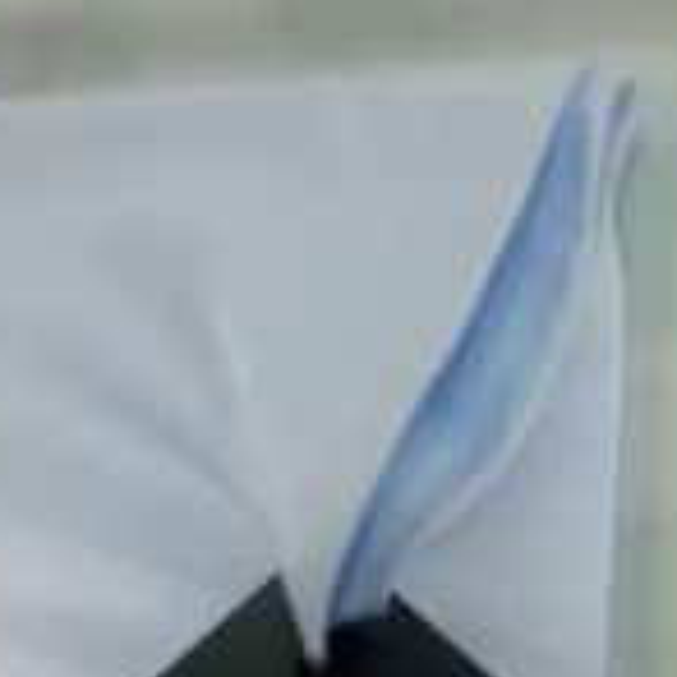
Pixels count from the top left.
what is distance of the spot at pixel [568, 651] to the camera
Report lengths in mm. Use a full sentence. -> The spot at pixel [568, 651] is at a depth of 241 mm.
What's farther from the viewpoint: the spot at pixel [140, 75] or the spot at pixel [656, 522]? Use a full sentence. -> Of the spot at pixel [140, 75] and the spot at pixel [656, 522], the more remote from the camera is the spot at pixel [140, 75].
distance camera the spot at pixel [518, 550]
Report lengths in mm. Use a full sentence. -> The z-distance from the camera to the spot at pixel [518, 550] is 237 mm.
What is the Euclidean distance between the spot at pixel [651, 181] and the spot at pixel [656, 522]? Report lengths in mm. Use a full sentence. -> The spot at pixel [651, 181] and the spot at pixel [656, 522] are 74 mm apart.
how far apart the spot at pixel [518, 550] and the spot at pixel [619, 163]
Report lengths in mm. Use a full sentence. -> A string stretched from the spot at pixel [518, 550] to the spot at pixel [619, 163] would measure 88 mm.
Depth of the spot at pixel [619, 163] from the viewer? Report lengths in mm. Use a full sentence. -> From the lens, the spot at pixel [619, 163] is about 210 mm away.
